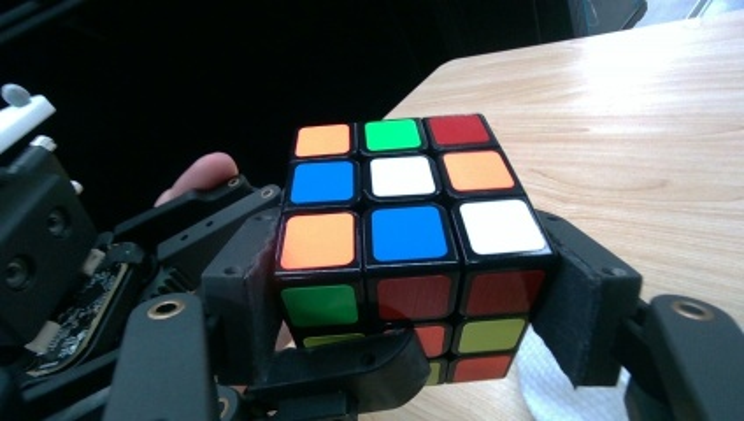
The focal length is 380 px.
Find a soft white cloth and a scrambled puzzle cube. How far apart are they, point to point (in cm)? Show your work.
Soft white cloth: at (564, 402), depth ≈ 18.5 cm
Scrambled puzzle cube: at (414, 249), depth ≈ 7.7 cm
Offset in the image plane ≈ 12.2 cm
Depth offset = 18.5 - 7.7 = 10.8 cm
Distance = sqrt(offset in the image plane^2 + depth offset^2) = sqrt(12.2^2 + 10.8^2) = 16.3 cm
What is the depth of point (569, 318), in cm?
7.5
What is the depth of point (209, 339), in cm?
6.4
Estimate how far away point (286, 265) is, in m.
0.075
